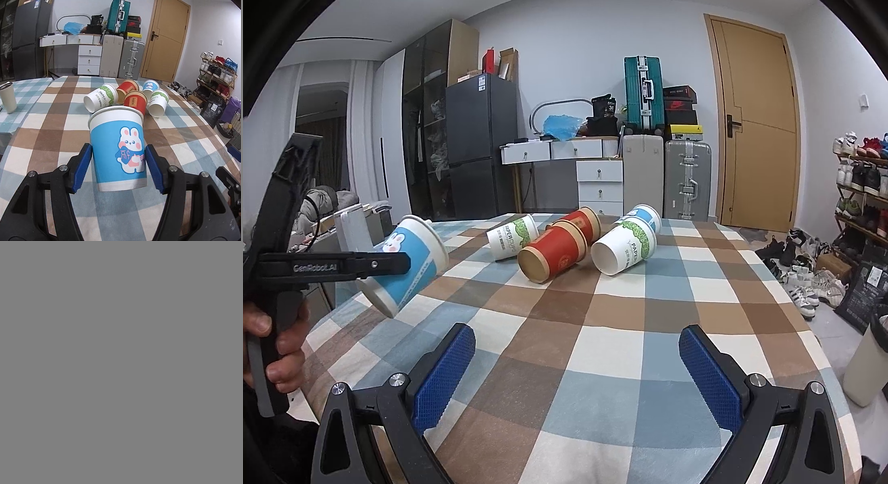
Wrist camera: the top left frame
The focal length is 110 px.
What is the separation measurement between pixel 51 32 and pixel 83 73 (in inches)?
50.85

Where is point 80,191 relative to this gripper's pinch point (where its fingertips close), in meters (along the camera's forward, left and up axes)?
(0.038, 0.068, -0.099)

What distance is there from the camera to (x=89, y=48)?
151.1cm

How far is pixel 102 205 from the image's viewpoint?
15.7 centimetres

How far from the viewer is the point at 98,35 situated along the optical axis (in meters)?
1.429

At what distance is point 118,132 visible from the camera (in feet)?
0.355

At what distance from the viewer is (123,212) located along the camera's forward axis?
0.498ft

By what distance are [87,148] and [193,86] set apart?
2.805 m

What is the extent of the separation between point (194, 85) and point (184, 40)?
1312 mm

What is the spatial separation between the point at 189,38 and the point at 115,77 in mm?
2404

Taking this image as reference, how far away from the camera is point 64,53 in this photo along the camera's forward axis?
72.82 inches

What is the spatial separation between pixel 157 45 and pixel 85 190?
2.839 meters

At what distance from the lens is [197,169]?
0.240 meters

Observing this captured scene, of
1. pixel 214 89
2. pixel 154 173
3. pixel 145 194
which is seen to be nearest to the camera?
pixel 154 173

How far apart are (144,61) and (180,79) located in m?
1.085

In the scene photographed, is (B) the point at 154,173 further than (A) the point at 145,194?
No

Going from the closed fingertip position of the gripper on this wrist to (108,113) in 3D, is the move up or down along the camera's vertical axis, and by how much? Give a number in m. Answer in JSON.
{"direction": "up", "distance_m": 0.038}

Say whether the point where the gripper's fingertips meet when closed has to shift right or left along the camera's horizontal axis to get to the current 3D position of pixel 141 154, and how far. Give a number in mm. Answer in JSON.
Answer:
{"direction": "right", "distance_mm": 24}

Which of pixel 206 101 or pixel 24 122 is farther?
pixel 206 101

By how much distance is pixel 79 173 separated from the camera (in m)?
0.075

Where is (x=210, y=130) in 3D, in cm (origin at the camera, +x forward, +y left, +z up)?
(40.1, -41.0, -4.9)

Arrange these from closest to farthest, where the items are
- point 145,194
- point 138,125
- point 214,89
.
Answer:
point 138,125, point 145,194, point 214,89

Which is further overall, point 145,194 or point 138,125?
point 145,194

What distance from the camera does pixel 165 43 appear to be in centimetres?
211.5

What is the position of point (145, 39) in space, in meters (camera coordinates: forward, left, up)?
(2.001, -0.554, 1.773)

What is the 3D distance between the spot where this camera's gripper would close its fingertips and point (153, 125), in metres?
0.254

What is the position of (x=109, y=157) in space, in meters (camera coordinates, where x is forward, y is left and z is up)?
(0.099, 0.010, -0.034)
